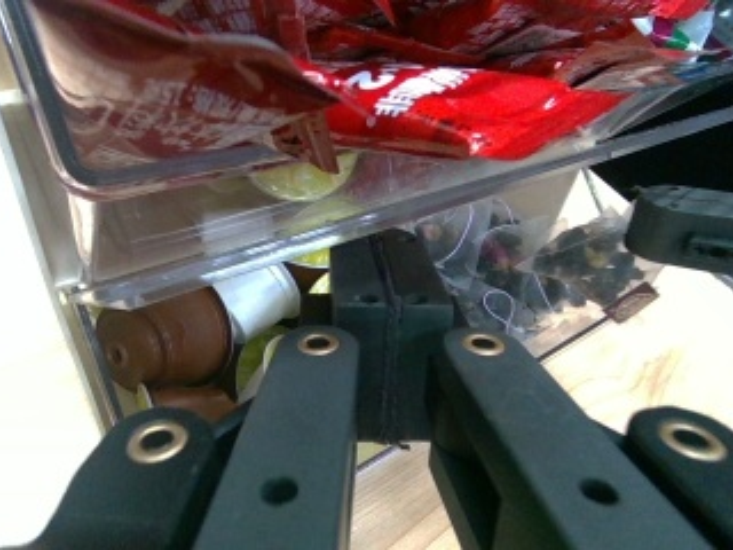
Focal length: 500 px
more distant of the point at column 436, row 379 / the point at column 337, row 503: point at column 436, row 379
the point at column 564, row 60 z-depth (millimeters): 81
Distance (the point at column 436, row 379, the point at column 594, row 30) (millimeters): 65
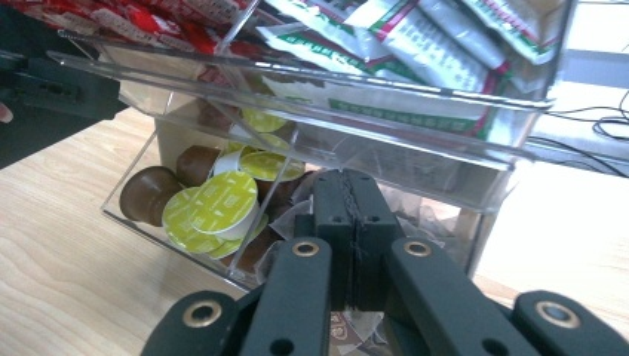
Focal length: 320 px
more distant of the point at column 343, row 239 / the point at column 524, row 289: point at column 524, row 289
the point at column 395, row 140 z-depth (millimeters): 130
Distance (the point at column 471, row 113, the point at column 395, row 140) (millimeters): 29
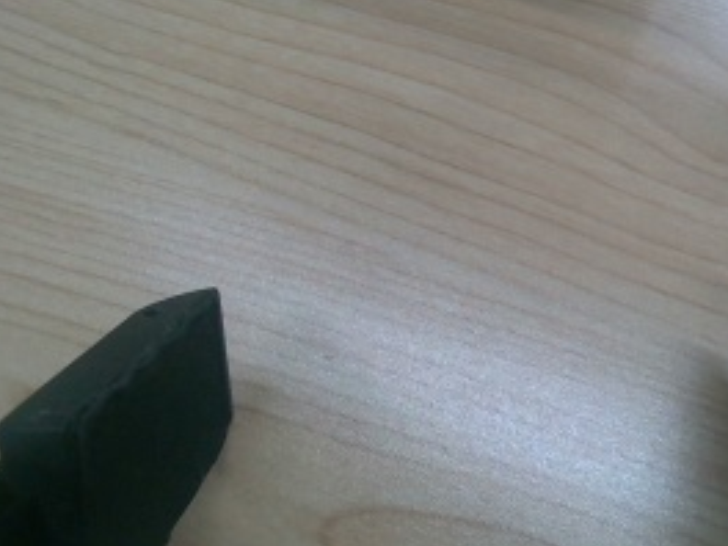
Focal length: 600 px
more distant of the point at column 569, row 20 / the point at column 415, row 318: point at column 569, row 20
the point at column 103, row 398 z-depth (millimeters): 64
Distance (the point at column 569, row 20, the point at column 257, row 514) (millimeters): 127
